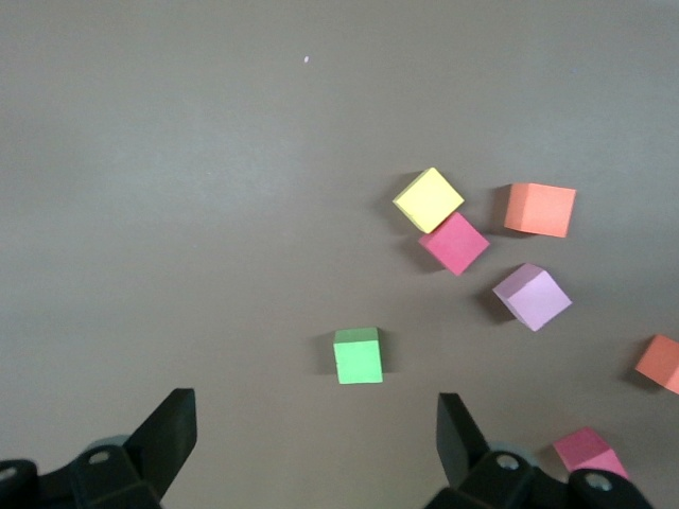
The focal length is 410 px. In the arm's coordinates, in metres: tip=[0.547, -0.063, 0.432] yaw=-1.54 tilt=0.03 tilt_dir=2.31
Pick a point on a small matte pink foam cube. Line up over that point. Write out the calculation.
Small matte pink foam cube: at (456, 244)
Going straight down, the gripper lands at: (343, 268)
Error right in the image ≈ 0.147 m
Error up in the image ≈ 0.036 m
Image right, in the arm's axes = (cos(yaw), sin(yaw)) = (cos(-1.54), sin(-1.54)) = (0.031, -1.000)
Image up, in the arm's axes = (-sin(yaw), cos(yaw)) = (1.000, 0.031)
Move = error right · image right + error up · image up = 0.147 · (0.031, -1.000) + 0.036 · (1.000, 0.031) = (0.041, -0.146) m
New position = tip + move = (0.547, -0.063) + (0.041, -0.146) = (0.588, -0.209) m
Length of the move = √(0.041² + (-0.146)²) = 0.152 m
Lined up already (within 0.02 m)? 0.152 ≥ 0.02, so no
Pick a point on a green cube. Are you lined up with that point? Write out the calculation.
Green cube: at (357, 345)
Going straight down, the gripper lands at: (343, 268)
Error right in the image ≈ 0.016 m
Error up in the image ≈ -0.097 m
Image right, in the arm's axes = (cos(yaw), sin(yaw)) = (cos(-1.54), sin(-1.54)) = (0.031, -1.000)
Image up, in the arm's axes = (-sin(yaw), cos(yaw)) = (1.000, 0.031)
Move = error right · image right + error up · image up = 0.016 · (0.031, -1.000) + (-0.097) · (1.000, 0.031) = (-0.097, -0.019) m
New position = tip + move = (0.547, -0.063) + (-0.097, -0.019) = (0.450, -0.082) m
Length of the move = √((-0.097)² + (-0.019)²) = 0.099 m
Lined up (within 0.02 m)? 0.099 ≥ 0.02, so no
